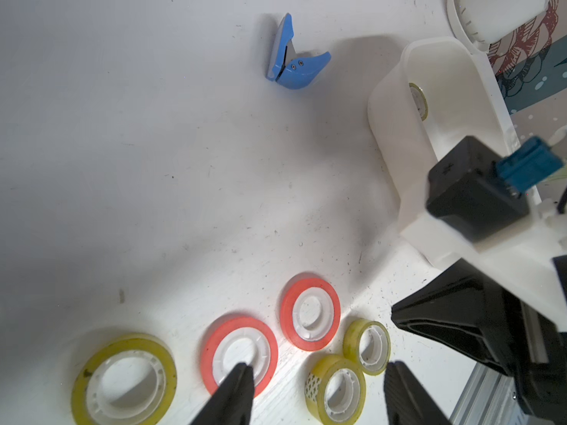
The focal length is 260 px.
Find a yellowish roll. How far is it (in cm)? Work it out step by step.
Pixel: (334, 384)
Endpoints: (307, 378), (363, 406)
Size in pixels = sqrt((363 - 307)^2 + (406 - 378)^2) = 63 px
Real size ≈ 5.3 cm
Depth = focal length * real size / size in pixels = 260 * 5.3 / 63 = 21.9 cm
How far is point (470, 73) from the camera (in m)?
0.321
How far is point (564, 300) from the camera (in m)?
0.122
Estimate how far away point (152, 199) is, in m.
0.171
